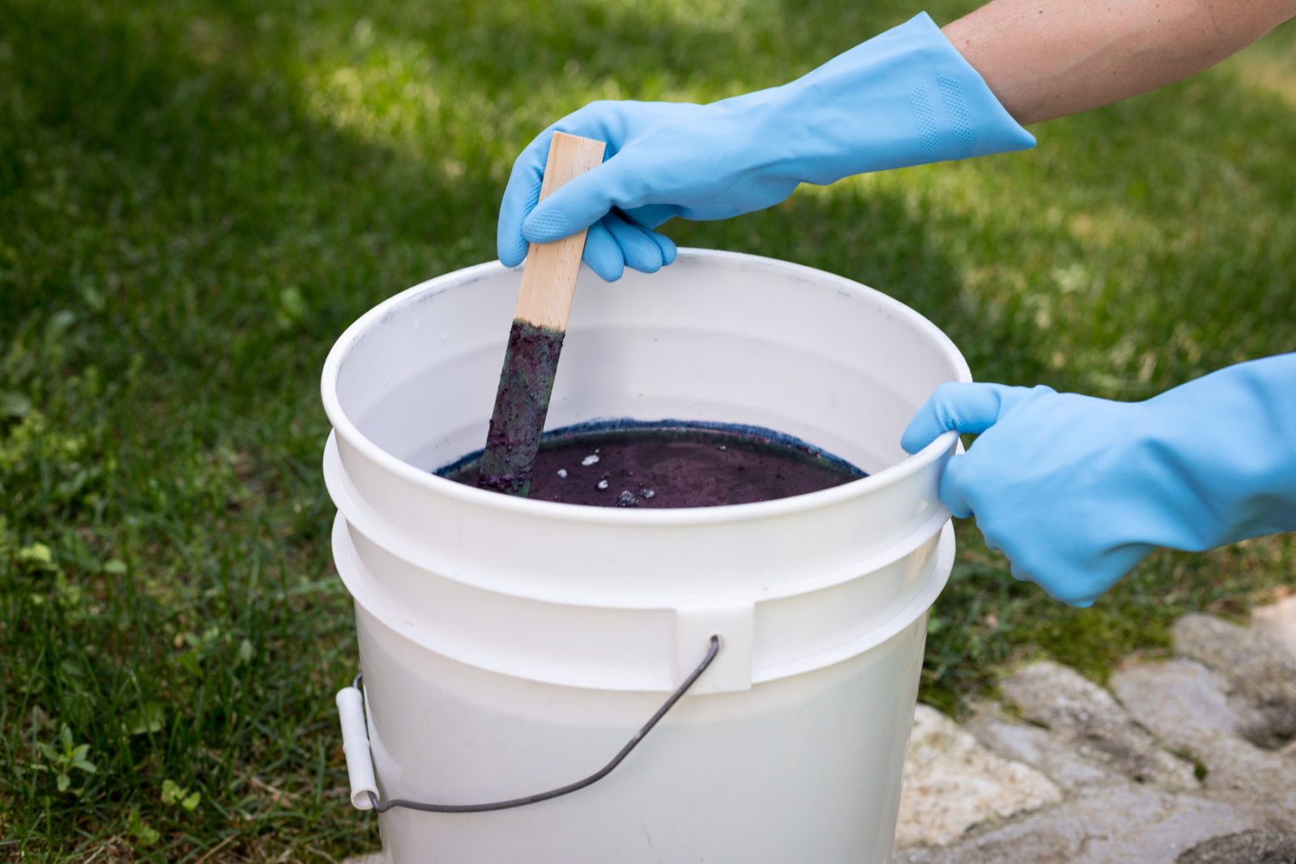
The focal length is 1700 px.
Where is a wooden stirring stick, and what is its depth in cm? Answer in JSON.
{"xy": [537, 334], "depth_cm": 84.9}
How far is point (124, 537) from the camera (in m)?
1.154
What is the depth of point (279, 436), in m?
1.251
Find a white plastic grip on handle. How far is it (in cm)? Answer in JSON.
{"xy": [356, 747], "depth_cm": 84.5}
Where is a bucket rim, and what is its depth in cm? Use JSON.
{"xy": [606, 512], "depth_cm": 69.0}
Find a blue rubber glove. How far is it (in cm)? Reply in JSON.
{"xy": [755, 149], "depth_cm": 88.2}
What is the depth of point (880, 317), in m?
0.868
